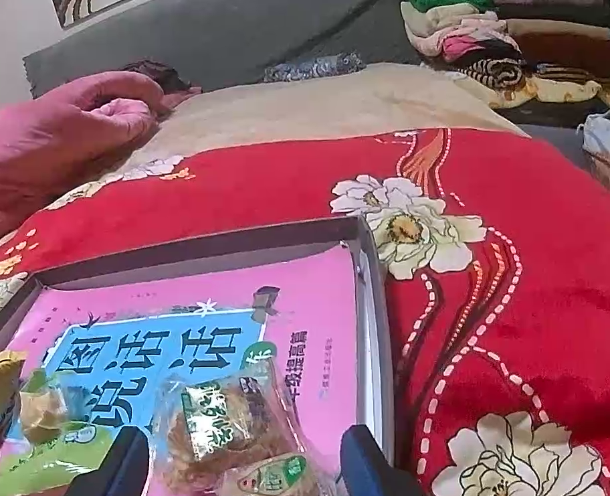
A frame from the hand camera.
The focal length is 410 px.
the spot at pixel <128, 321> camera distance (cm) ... 27.6
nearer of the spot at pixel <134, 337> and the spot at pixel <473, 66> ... spot at pixel <134, 337>
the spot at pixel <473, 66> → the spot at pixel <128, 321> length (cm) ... 149.0
